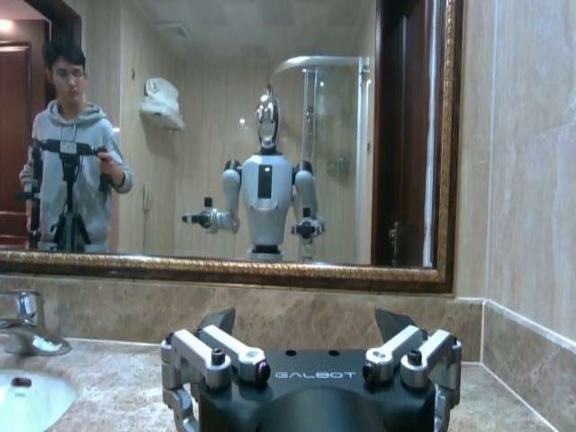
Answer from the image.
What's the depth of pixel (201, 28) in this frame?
about 109in
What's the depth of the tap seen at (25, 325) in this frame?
about 27in
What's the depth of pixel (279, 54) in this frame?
about 121in
